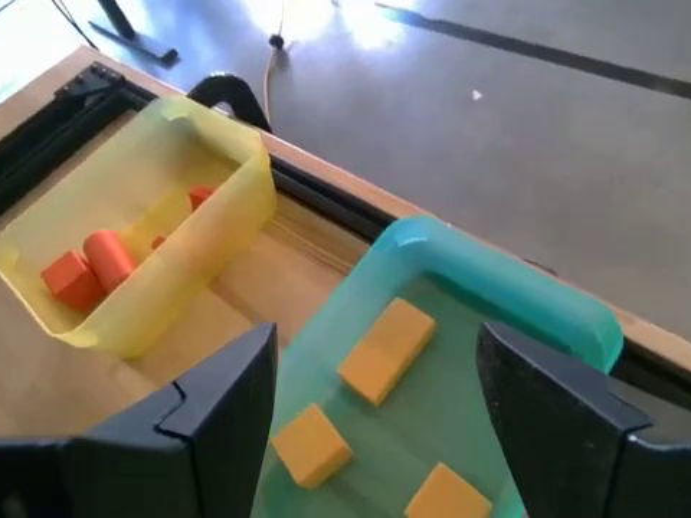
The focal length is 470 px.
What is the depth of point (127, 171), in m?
0.385
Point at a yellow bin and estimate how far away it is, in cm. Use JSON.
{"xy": [182, 148], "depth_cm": 41.4}
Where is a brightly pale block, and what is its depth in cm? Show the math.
Pixel: (375, 366)
Opposite edges: (355, 391), (417, 309)
Apparent span = sqrt((417 - 355)^2 + (391 - 309)^2) = 103 px
Physical span: about 6.2 cm
Depth = focal length * physical span / apparent span = 470 * 6.2 / 103 = 28.3 cm
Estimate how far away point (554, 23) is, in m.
1.774
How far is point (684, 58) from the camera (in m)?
1.547
